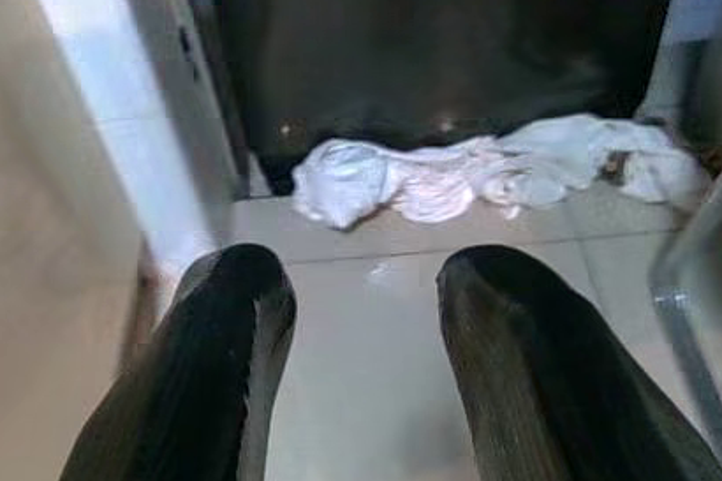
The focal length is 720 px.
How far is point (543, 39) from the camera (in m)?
1.003
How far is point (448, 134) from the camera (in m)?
1.107
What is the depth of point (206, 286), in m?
0.081
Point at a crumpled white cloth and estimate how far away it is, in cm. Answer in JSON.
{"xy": [465, 173], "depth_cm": 101.6}
